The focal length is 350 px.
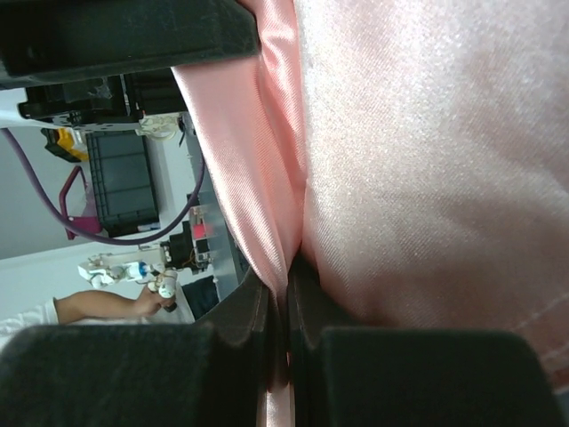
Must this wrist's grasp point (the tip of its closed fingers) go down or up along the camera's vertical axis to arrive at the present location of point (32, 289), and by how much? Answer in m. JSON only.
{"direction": "down", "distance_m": 0.424}

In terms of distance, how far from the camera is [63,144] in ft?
7.22

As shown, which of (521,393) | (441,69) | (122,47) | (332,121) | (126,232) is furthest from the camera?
(126,232)

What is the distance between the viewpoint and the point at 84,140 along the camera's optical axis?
2.22m

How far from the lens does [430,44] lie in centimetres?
6.2

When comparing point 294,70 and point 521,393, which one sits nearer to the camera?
point 521,393

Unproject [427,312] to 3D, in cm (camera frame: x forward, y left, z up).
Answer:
(7.5, -3.1, -2.1)

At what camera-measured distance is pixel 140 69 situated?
11.8cm

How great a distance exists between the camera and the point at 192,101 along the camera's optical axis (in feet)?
0.37

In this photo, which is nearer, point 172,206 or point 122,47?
point 122,47

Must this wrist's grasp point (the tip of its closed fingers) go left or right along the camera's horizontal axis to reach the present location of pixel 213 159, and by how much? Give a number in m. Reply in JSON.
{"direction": "left", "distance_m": 0.021}

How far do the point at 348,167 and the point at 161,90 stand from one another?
298 millimetres

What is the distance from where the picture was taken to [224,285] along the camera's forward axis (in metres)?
0.57

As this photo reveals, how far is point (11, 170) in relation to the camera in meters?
2.26

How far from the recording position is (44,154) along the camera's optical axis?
2279 millimetres

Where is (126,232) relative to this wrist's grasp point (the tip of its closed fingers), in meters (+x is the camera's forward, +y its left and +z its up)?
(2.063, 1.004, -0.077)

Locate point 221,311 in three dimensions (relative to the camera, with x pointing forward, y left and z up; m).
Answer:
(0.085, 0.015, -0.023)

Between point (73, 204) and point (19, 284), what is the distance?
1.884ft

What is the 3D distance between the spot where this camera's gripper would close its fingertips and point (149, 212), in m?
2.25

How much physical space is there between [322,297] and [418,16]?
6.8 cm

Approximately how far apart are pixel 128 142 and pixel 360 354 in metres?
2.46

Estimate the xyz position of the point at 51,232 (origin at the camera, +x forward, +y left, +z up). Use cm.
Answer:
(231.1, 156.2, -10.1)

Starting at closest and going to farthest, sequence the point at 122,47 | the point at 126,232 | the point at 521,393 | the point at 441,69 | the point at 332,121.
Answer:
1. the point at 521,393
2. the point at 441,69
3. the point at 332,121
4. the point at 122,47
5. the point at 126,232

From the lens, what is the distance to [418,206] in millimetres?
70

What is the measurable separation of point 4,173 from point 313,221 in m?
2.85

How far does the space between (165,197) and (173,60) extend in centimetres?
226.4

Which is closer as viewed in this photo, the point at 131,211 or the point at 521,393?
the point at 521,393
